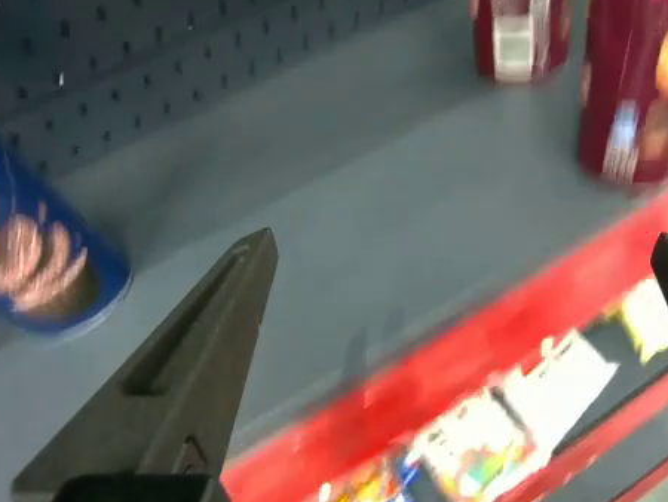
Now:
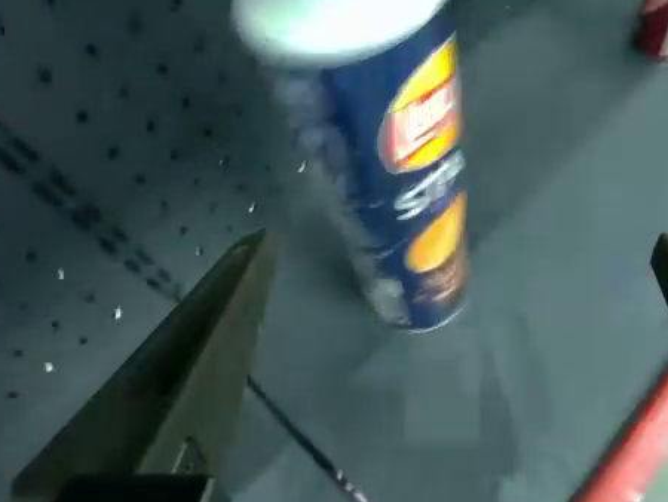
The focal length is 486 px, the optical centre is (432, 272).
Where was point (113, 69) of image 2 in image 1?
out of view
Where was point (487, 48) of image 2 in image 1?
[349, 52]
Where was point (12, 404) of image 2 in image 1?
out of view
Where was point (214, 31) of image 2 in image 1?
out of view
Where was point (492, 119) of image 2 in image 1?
[292, 127]
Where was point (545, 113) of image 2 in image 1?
[344, 128]
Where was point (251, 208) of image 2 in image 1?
hidden
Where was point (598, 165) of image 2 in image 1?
[345, 195]
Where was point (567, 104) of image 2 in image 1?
[371, 121]
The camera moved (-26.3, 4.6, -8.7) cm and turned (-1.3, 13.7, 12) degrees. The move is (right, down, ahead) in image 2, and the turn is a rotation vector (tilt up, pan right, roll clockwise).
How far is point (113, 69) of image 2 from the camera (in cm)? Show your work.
Same point in image 1: out of view, so can't triangulate
Estimated depth ~ 25.9 cm
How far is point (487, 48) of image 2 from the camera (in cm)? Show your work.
Same point in image 1: (349, 52)
Lens distortion: small
Corrected for the turn = (349, 52) rotated by (1.3, -13.7, -12) degrees = (170, 56)
Disparity in x = 170 - 487 = -317 px
Pixels from centre = 170 - 432 = -262 px
Depth = (focal length * move right - pixels from centre * move ahead) / disparity = (486 * (-26.3) - (-262) * (-8.7)) / (-317) = (-12781.8 - 2279.4) / (-317) = -15061.2 / (-317) = 47.5 cm
